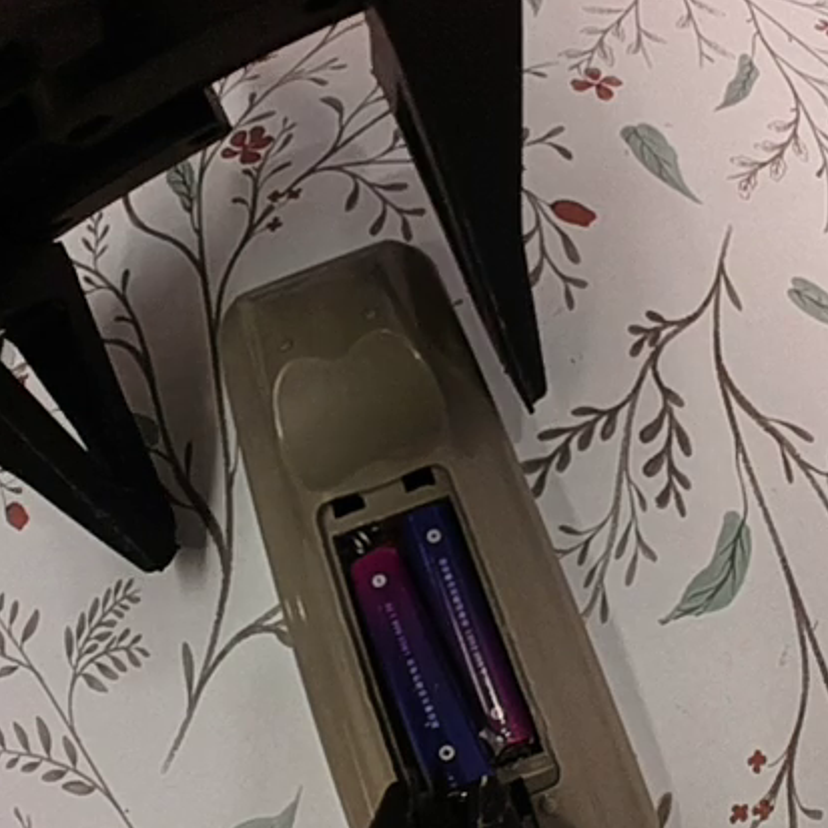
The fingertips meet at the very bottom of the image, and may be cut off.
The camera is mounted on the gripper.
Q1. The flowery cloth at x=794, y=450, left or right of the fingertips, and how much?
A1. Right: 7.6 centimetres.

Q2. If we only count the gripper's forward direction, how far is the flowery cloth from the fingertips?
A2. 5.8 centimetres.

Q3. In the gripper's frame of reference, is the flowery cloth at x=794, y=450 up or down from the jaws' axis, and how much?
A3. Up: 3.2 centimetres.

